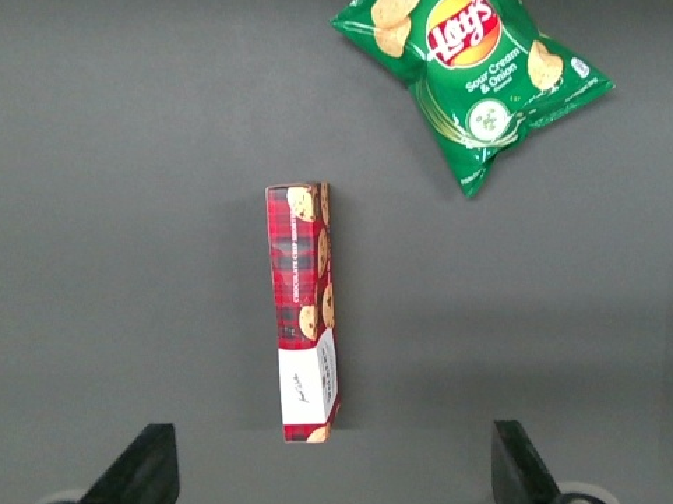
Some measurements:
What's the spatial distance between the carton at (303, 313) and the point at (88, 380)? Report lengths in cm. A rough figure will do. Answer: 28 centimeters
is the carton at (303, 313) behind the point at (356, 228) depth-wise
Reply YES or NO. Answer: NO
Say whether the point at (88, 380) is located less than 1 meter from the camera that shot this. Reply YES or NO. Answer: YES
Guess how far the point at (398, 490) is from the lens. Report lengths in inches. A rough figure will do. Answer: 23 inches
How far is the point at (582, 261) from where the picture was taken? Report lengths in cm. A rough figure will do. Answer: 54 centimeters
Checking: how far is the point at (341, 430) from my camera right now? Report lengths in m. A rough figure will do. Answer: 0.58 meters
